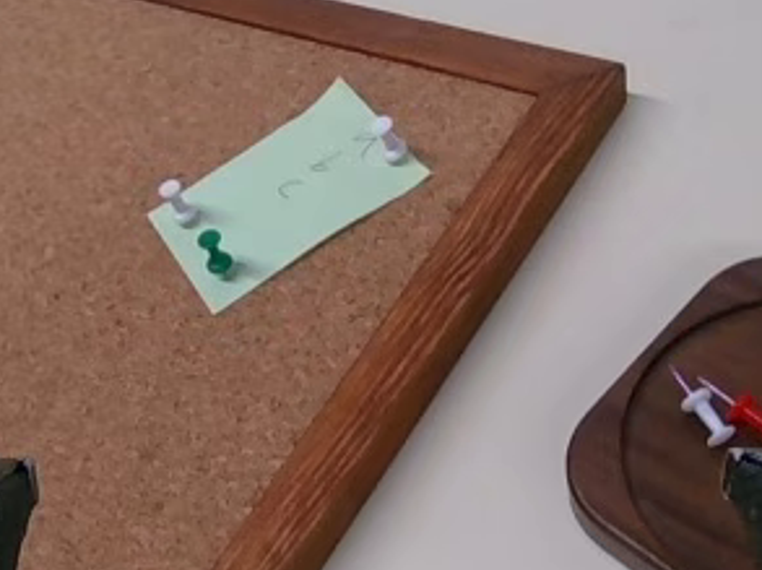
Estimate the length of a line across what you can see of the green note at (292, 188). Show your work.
Actual span ≈ 7.0 cm
Opposite edges: (180, 264), (370, 137)
Span in pixels = √((370 - 180)² + (264 - 137)²) = 229 px
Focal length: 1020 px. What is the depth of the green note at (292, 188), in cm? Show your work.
Distance = focal length · actual span / span in pixels = 1020 · 7.0 / 229 = 31.2 cm
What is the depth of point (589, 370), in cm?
26.5
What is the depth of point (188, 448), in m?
0.272
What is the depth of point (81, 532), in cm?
26.8
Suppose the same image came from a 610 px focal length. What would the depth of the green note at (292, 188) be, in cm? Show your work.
Distance = focal length · actual span / span in pixels = 610 · 7.0 / 229 = 18.6 cm
